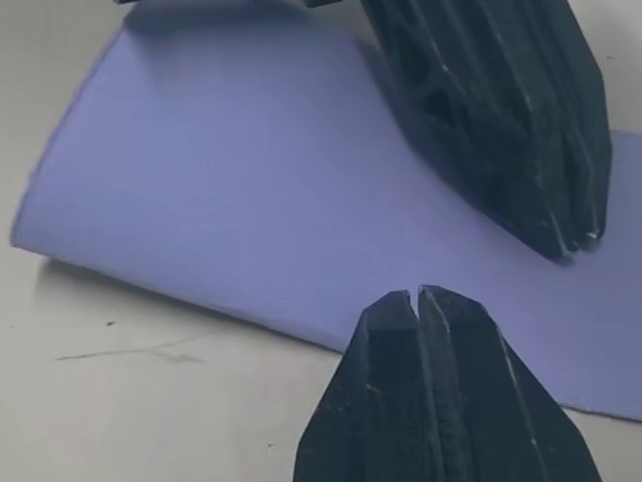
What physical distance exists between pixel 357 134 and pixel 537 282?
0.150ft

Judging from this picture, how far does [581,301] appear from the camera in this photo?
105 millimetres

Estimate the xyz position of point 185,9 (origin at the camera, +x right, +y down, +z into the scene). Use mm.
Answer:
(-29, -49, 129)

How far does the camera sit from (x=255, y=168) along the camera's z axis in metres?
0.112

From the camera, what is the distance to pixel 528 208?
0.351ft

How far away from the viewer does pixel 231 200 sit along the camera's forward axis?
107 millimetres

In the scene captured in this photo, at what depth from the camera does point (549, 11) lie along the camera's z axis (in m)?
0.103

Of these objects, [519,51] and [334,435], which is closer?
[334,435]

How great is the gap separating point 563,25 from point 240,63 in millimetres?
63

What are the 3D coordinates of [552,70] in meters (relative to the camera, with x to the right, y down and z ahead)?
(0.040, -0.030, 0.101)

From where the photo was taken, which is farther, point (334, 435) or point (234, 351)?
point (234, 351)

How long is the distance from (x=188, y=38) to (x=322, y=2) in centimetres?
2.9

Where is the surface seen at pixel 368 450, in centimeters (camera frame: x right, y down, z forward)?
(0.5, 2.1, 6.1)

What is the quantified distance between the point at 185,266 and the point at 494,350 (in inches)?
2.08

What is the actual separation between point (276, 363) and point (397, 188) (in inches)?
1.64

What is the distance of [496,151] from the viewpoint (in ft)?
0.343

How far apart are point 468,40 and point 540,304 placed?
0.049m

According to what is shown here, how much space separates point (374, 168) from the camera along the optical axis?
0.384 feet

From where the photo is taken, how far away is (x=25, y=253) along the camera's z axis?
10.6cm

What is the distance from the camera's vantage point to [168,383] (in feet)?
0.311

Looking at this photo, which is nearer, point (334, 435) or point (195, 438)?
point (334, 435)
